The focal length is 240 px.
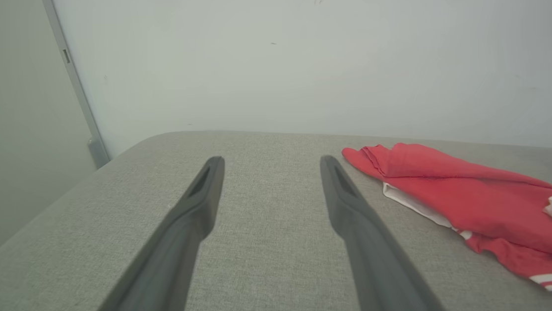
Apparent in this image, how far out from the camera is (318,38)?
579 millimetres

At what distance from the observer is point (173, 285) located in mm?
63

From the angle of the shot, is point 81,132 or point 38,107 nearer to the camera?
point 38,107

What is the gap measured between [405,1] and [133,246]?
67.6cm

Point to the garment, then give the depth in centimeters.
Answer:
(465, 189), 26.1 centimeters

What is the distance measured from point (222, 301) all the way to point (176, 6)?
2.170 feet

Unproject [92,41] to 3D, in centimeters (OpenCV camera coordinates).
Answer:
(-52.5, -32.4, 67.2)

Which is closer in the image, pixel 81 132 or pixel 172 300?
pixel 172 300

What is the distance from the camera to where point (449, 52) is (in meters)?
0.548

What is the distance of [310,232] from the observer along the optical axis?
0.873 ft

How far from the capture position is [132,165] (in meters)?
0.424

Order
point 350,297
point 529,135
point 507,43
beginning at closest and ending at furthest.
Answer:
point 350,297 < point 507,43 < point 529,135

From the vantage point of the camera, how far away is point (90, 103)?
0.779 metres

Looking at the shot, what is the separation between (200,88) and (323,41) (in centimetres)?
36.1

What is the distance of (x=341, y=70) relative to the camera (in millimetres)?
607

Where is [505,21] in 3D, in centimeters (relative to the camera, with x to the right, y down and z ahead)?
(51.7, -30.2, 49.8)

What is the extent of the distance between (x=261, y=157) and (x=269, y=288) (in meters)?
0.225

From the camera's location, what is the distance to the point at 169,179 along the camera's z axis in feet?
1.214
